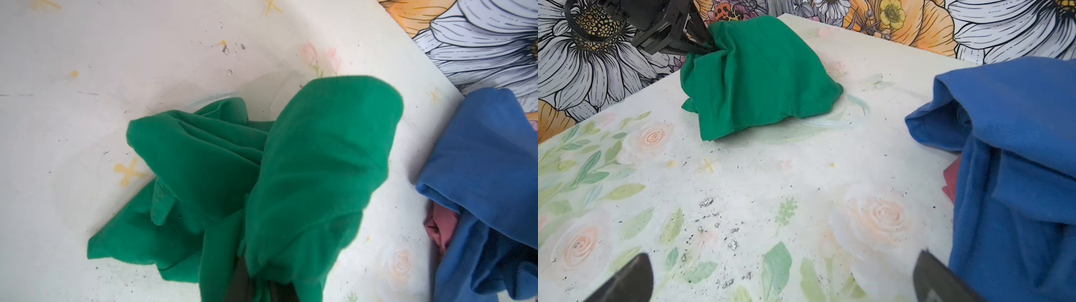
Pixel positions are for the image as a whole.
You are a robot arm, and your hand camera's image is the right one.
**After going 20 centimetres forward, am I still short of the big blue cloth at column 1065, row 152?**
No

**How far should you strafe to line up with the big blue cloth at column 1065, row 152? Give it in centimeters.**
16.8 right

